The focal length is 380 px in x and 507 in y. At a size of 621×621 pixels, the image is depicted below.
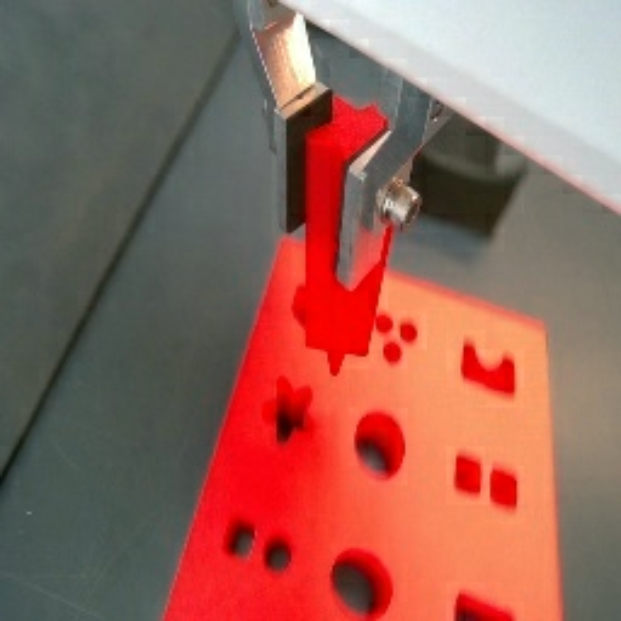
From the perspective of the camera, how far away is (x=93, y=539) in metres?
0.276

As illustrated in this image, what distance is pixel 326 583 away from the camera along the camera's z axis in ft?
0.753

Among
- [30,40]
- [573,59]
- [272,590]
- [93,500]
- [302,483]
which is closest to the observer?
[573,59]

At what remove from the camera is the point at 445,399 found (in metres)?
0.283

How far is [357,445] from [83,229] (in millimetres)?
286

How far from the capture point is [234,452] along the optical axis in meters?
0.259

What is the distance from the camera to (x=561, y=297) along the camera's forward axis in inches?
15.29

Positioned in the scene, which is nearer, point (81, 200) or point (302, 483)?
point (302, 483)

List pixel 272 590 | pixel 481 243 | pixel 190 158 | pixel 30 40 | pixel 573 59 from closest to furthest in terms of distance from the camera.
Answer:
1. pixel 573 59
2. pixel 272 590
3. pixel 30 40
4. pixel 481 243
5. pixel 190 158

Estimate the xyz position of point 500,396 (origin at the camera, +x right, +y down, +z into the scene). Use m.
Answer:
(0.150, 0.047, 0.286)

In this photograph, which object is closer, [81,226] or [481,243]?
[81,226]

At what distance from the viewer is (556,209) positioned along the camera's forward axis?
439 mm

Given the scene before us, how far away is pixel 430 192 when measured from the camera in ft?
1.313

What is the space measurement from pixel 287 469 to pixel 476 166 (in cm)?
36.4

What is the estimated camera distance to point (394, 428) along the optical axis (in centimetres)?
27.8

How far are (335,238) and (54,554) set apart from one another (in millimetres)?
273

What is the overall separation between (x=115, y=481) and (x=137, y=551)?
0.045m

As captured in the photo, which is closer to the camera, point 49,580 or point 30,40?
point 49,580

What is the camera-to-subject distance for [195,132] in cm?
46.0

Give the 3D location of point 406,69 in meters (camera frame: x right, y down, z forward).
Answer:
(0.021, -0.036, 0.075)

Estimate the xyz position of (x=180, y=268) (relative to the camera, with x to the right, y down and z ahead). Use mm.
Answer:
(-122, -34, 378)

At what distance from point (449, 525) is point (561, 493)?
130 millimetres

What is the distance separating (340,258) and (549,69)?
0.084 m
